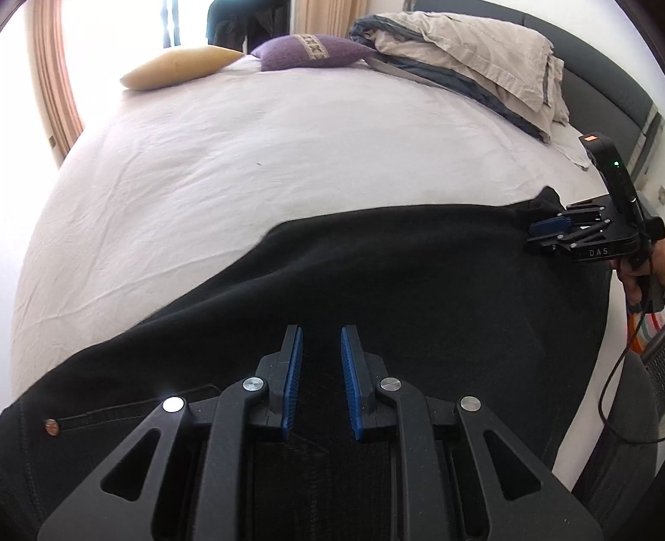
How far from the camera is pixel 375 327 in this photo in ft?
0.440

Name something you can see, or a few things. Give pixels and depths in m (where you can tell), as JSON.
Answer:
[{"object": "yellow pillow", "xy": [179, 67], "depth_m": 0.513}, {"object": "dark headboard", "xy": [594, 76]}, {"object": "pocket rivet", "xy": [51, 427]}, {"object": "purple pillow", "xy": [312, 52], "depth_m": 0.668}, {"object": "white bed", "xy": [286, 153], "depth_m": 0.283}, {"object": "cable", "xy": [601, 400]}]

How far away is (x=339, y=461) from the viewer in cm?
9.3

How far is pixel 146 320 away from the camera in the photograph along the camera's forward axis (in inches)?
5.18

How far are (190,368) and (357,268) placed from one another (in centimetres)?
10.3

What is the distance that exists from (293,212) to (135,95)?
0.851 m

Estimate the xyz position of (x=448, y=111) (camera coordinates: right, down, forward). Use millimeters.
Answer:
(304, -407, 536)

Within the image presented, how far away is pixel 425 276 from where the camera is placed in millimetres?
160

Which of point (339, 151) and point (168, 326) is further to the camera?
point (339, 151)

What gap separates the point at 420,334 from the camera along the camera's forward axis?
0.454ft

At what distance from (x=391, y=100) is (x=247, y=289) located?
0.573 meters

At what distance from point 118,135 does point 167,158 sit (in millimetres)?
234

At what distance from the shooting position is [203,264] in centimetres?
17.2

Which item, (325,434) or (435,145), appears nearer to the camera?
(325,434)

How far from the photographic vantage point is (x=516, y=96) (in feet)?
1.836

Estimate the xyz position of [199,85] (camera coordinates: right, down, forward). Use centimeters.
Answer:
(-37.1, -52.2, 52.7)

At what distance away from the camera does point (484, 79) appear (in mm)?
631
